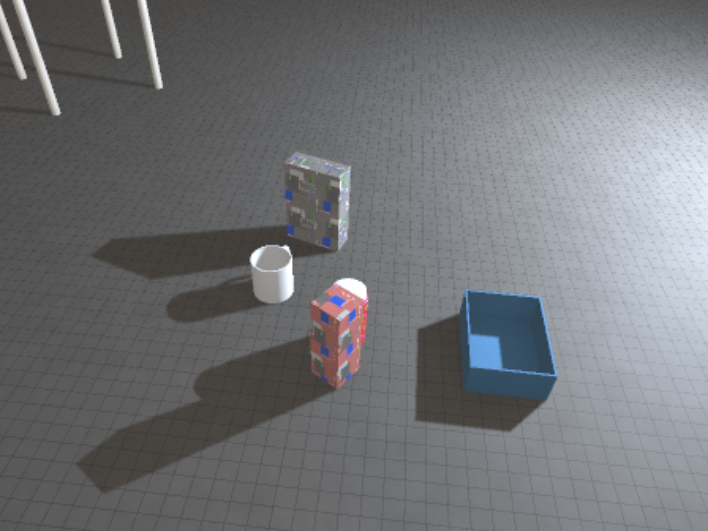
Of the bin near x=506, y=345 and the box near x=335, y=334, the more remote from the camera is the bin.
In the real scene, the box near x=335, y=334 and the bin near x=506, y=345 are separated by 41.0 cm, point to point.
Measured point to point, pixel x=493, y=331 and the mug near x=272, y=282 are 49.2 cm apart.
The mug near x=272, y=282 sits 119.1 cm from the camera.
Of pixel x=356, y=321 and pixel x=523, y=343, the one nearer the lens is pixel x=356, y=321.
